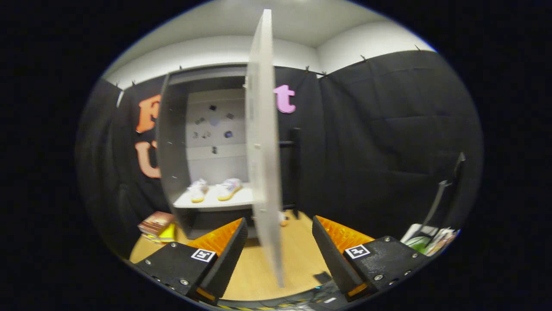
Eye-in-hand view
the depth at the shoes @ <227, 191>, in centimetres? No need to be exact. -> 56
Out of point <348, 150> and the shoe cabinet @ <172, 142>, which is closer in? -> shoe cabinet @ <172, 142>
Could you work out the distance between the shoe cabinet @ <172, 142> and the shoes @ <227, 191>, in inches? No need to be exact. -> 14
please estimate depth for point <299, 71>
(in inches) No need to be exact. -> 41
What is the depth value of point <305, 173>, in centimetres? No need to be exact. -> 113
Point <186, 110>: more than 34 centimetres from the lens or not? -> yes
